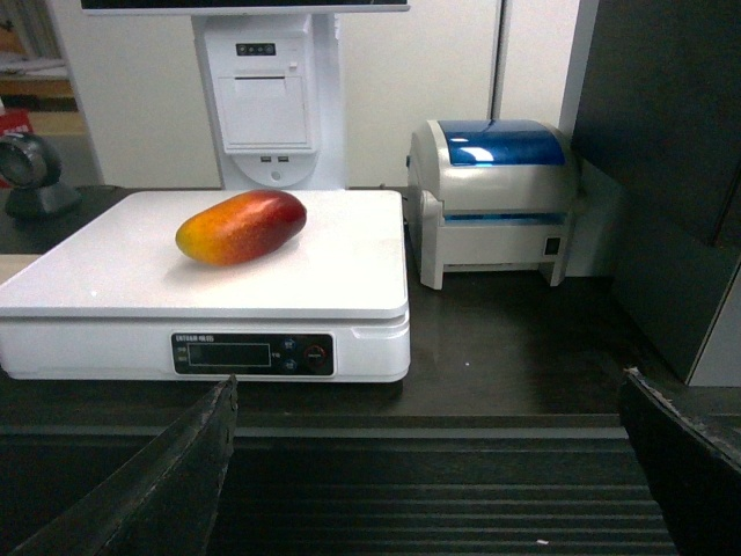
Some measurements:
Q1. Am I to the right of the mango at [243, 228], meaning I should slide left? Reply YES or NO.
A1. YES

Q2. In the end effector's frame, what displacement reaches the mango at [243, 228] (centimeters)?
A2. left: 13.1 cm, down: 8.8 cm and forward: 29.6 cm

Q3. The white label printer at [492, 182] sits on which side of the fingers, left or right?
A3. right

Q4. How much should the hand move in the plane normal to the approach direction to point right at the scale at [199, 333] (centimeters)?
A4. left: 15.6 cm and down: 14.7 cm

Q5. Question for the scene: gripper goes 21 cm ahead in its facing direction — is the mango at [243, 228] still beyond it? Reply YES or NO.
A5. YES

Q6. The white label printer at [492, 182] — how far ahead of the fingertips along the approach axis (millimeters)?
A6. about 410 mm

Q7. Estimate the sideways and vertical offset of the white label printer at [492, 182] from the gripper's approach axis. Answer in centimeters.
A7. right: 10.2 cm and down: 8.2 cm

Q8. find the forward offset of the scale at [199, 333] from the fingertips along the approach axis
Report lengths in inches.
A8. about 8.8 in

